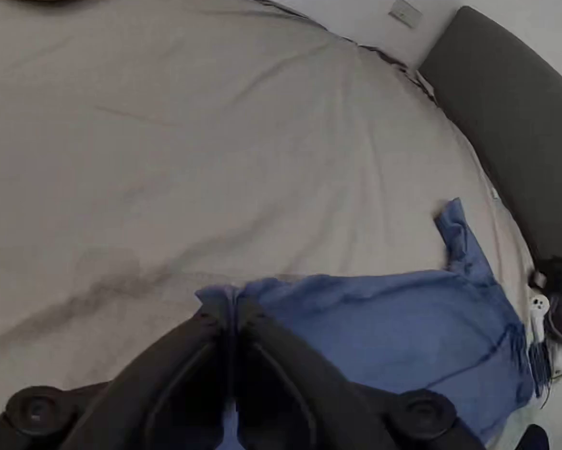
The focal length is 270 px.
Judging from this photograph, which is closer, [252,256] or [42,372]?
[42,372]

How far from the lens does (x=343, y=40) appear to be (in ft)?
3.072

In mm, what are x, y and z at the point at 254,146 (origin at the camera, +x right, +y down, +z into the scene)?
(-33, -100, 340)

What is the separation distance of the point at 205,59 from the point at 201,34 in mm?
121

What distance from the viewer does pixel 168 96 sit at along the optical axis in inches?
12.53

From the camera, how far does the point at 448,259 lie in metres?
0.427

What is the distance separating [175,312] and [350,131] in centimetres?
42.7

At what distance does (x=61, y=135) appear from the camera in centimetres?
21.6

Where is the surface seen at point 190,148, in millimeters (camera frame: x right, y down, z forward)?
(-102, -87, 292)

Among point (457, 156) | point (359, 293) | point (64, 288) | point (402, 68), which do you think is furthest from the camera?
point (402, 68)

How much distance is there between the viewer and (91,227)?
0.644 ft

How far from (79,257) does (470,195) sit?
820 mm

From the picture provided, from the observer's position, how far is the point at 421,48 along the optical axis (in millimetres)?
1088

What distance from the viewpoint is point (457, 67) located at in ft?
3.148

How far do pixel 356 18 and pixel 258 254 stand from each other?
119.0cm

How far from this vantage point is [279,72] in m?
0.489

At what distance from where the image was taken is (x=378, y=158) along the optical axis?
1.556ft

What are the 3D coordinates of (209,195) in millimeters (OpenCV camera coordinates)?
(-73, -30, 272)

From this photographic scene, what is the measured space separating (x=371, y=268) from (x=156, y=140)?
296mm

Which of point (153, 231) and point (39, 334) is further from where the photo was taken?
point (153, 231)

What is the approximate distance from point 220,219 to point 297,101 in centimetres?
29.9

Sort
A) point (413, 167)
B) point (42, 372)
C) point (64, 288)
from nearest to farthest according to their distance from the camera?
point (42, 372) → point (64, 288) → point (413, 167)

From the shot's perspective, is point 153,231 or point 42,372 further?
point 153,231
